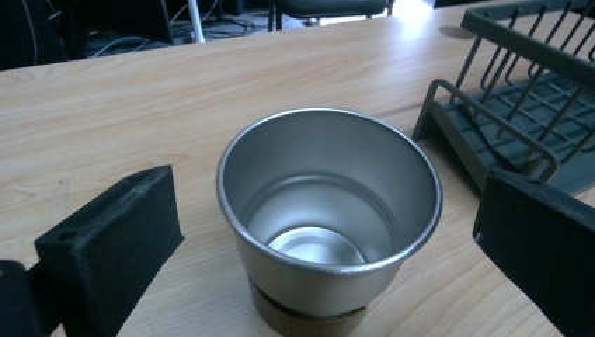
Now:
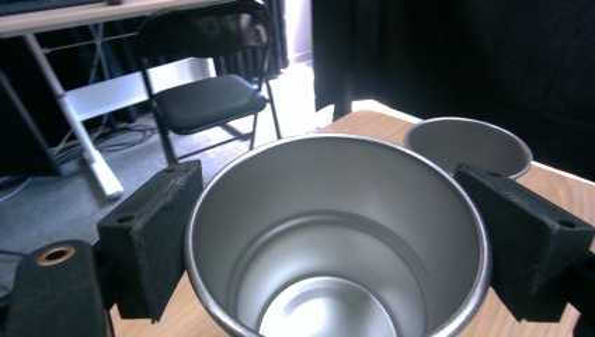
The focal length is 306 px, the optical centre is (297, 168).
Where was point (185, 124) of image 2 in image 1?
[300, 7]
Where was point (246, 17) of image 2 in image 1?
out of view
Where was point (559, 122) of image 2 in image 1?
out of view
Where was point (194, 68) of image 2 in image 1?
out of view
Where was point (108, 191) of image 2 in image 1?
hidden
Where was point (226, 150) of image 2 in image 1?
hidden
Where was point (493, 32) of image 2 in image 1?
out of view
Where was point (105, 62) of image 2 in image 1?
out of view
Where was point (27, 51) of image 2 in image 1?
out of view
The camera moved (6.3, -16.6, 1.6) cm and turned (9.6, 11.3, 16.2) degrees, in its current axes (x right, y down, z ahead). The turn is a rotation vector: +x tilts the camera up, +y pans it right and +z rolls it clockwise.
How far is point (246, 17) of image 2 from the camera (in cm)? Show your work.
Match in image 1: out of view, so can't triangulate
Depth ~ 96.8 cm
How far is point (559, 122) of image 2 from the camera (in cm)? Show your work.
Match in image 1: out of view, so can't triangulate
Depth ~ 103.1 cm
